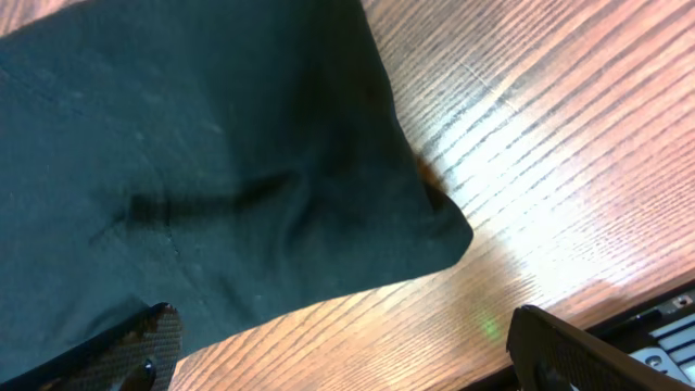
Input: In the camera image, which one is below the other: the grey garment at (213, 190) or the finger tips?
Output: the finger tips
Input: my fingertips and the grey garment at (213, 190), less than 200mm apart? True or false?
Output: true
